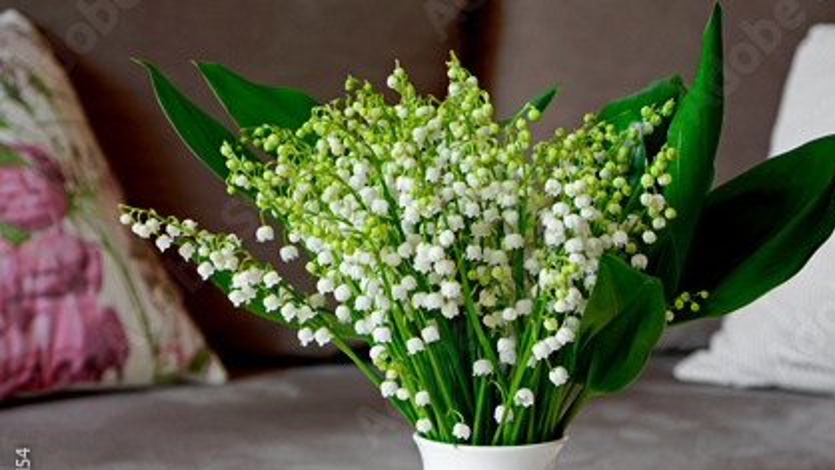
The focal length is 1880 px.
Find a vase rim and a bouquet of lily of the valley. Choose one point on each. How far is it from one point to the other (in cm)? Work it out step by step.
Vase rim: at (490, 447), depth ≈ 90.9 cm
Bouquet of lily of the valley: at (494, 237), depth ≈ 89.0 cm
Offset in the image plane ≈ 10.0 cm
Depth offset = 90.9 - 89.0 = 1.9 cm
Total distance = √(offset in the image plane² + depth offset²) = √(10.0² + 1.9²) = 10.2 cm
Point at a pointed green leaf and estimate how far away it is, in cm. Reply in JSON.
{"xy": [766, 225], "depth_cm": 92.8}
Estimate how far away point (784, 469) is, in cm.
137.3
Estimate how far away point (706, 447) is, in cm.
139.0
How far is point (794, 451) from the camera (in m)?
1.394
